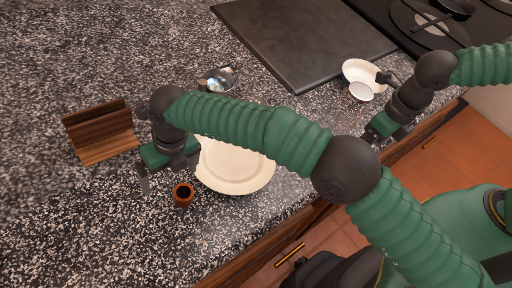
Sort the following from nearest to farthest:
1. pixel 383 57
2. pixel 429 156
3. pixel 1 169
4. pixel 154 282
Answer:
pixel 154 282 → pixel 1 169 → pixel 383 57 → pixel 429 156

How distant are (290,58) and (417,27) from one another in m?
0.773

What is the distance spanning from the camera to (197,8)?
1.407 metres

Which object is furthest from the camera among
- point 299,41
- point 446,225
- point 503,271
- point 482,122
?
point 482,122

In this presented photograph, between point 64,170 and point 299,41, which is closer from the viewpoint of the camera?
point 64,170

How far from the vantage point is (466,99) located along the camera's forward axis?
3.055 meters

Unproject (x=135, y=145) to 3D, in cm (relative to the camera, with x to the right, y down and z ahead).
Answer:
(-35.6, 0.4, 92.1)

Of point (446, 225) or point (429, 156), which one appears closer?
point (446, 225)

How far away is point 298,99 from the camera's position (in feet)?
3.983

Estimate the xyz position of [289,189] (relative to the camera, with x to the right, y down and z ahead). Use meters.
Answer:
(0.104, 0.142, 0.970)

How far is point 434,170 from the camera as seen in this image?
7.962 ft

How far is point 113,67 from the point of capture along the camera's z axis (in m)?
1.093

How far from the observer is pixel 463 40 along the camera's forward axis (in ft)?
5.505

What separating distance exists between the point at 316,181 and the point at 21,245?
0.722 meters

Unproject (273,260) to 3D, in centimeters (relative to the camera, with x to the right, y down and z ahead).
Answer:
(9.8, 65.0, 174.1)

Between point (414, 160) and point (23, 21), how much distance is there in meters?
2.524

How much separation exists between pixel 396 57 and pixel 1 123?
5.283ft

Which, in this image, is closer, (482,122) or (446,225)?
(446,225)

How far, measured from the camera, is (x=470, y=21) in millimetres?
1888

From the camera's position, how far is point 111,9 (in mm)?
1269

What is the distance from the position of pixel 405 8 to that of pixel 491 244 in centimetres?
146.6

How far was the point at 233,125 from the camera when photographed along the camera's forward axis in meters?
0.441

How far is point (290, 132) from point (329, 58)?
1.093 m
